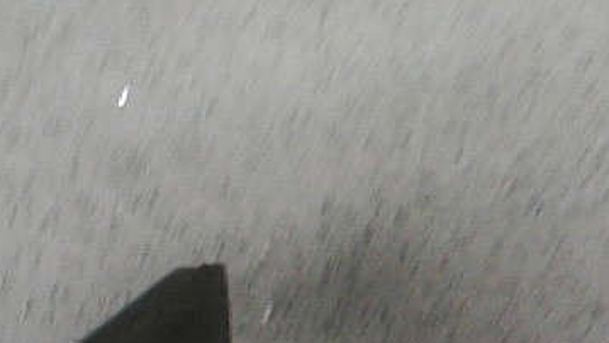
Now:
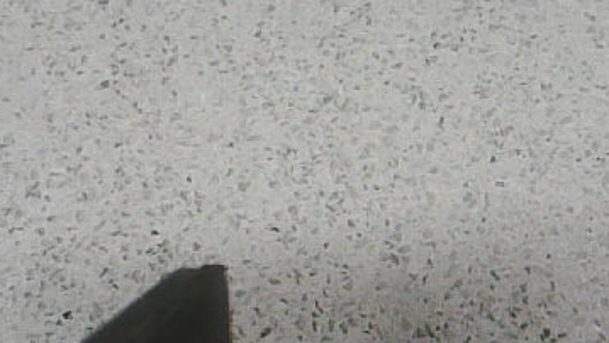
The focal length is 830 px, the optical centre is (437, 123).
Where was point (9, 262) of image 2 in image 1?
out of view
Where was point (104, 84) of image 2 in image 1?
out of view
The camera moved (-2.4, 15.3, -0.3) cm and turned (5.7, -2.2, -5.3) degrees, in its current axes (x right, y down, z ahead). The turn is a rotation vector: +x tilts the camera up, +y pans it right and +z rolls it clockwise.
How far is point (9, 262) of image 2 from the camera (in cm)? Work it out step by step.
In image 1: out of view, so can't triangulate
Depth by eye ~ 23.6 cm
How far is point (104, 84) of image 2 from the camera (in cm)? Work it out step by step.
In image 1: out of view, so can't triangulate
Depth by eye ~ 26.0 cm
